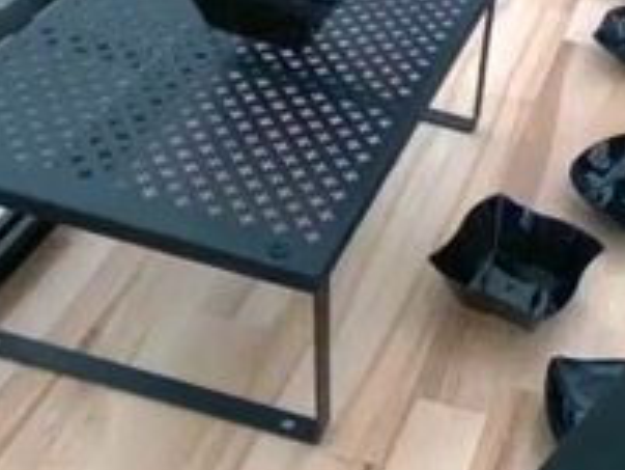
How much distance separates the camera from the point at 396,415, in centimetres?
56.8 cm
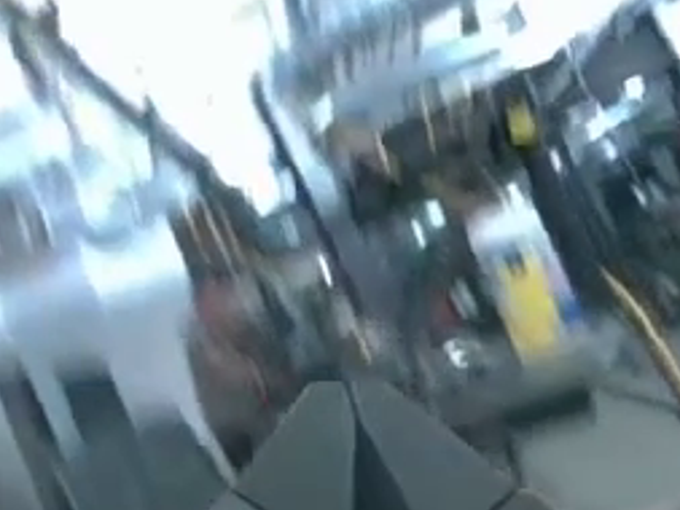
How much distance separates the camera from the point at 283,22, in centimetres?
489.2 cm
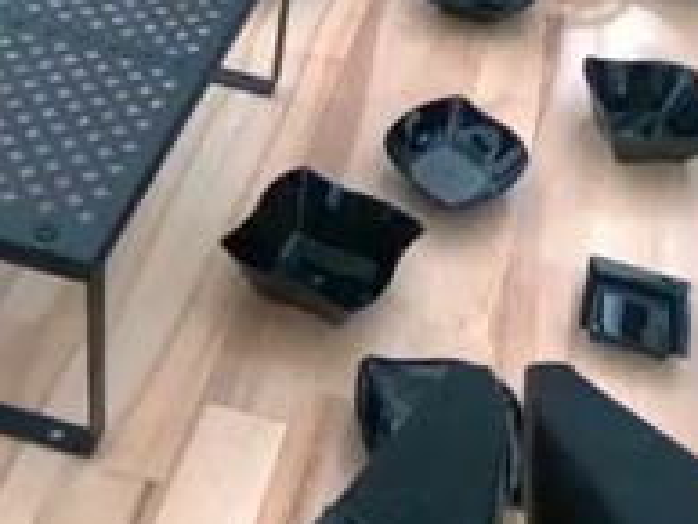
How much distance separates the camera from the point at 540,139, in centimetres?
77.5 cm
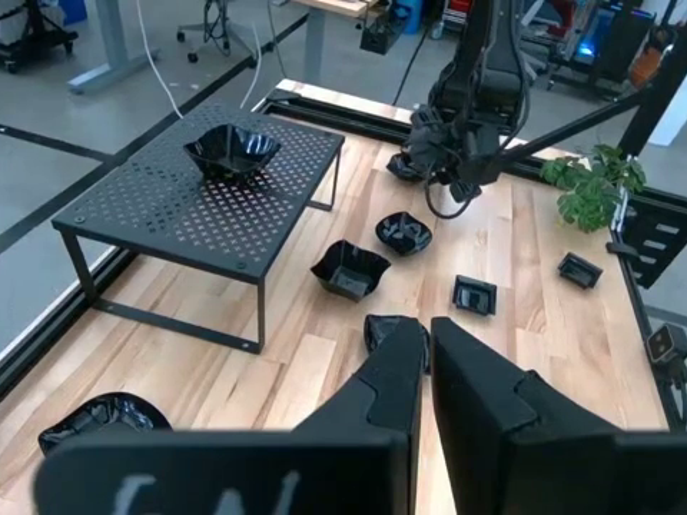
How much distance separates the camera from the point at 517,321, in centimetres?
63.7 cm
